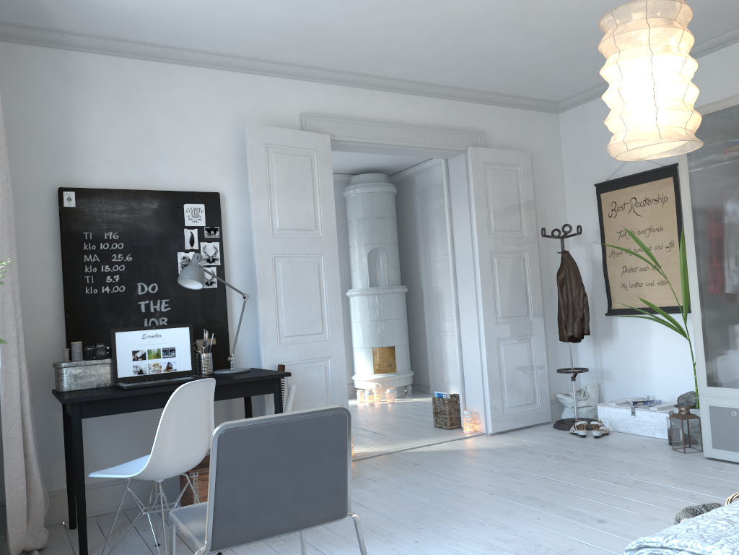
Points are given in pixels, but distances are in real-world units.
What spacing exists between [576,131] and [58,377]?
459cm

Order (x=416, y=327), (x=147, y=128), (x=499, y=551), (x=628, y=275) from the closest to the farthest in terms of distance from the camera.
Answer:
(x=499, y=551)
(x=147, y=128)
(x=628, y=275)
(x=416, y=327)

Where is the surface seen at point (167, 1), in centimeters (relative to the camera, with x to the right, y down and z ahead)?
(-110, -156, 348)

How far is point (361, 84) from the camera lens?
480 centimetres

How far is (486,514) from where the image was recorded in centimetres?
323

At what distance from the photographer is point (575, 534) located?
2.89 metres

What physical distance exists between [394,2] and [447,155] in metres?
1.80

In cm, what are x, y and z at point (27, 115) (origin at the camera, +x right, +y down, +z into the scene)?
(-198, -100, 369)

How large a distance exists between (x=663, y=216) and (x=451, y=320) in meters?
2.99

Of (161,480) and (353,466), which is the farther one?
(353,466)

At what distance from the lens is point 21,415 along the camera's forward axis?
297 centimetres

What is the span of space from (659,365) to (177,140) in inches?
157

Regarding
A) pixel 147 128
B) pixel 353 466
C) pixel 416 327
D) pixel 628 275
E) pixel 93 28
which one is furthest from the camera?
pixel 416 327

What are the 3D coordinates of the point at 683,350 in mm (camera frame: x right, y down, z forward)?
(2404, 466, 4907)

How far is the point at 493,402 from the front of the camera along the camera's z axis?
5.17 metres

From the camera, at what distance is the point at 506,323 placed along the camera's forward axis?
5291 mm

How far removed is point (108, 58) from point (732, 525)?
401cm

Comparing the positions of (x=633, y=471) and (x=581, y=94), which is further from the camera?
(x=581, y=94)

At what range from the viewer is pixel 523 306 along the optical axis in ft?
17.7

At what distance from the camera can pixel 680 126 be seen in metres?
2.30

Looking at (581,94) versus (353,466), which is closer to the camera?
(353,466)

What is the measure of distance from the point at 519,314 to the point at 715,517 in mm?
4060

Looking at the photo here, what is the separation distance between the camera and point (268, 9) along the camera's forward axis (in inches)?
143
